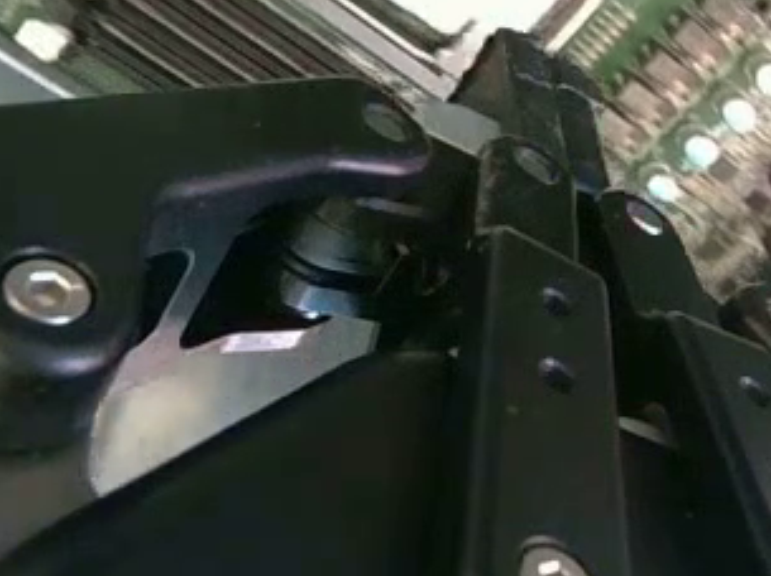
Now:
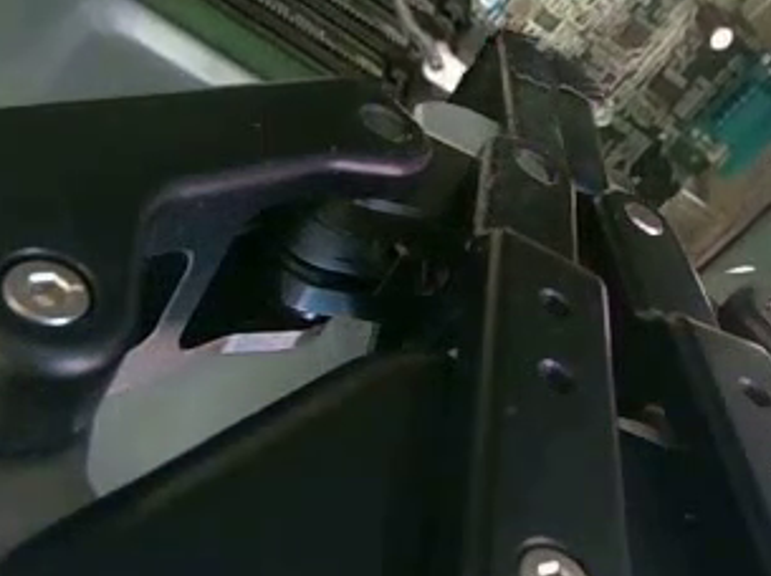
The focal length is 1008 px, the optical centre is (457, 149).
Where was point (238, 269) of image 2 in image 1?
on the gripper
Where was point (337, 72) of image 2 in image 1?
hidden
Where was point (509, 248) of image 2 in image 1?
on the gripper
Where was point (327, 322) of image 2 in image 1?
on the gripper
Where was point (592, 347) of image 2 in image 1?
on the gripper
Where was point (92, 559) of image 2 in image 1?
on the gripper
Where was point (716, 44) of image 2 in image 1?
out of view
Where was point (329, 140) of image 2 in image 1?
on the gripper
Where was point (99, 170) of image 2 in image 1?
on the gripper
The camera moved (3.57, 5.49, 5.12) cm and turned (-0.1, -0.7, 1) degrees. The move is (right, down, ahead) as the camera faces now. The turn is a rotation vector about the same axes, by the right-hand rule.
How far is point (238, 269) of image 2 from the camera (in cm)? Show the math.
Same point in image 1: it moves with the camera, so can't triangulate
Depth ≈ 10.7 cm
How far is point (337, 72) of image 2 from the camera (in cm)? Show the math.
Same point in image 1: hidden, so can't triangulate
Depth ≈ 24.0 cm
